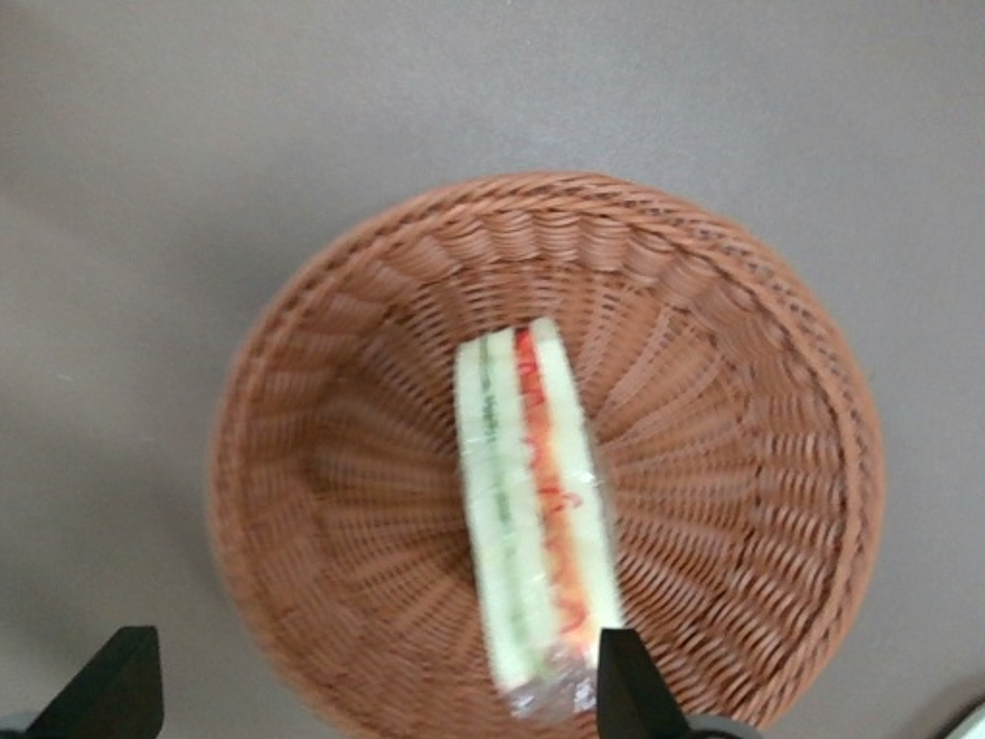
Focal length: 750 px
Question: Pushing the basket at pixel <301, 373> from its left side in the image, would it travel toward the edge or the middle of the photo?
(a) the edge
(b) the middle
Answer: b

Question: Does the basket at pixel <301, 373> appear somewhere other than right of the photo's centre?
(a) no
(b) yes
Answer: b

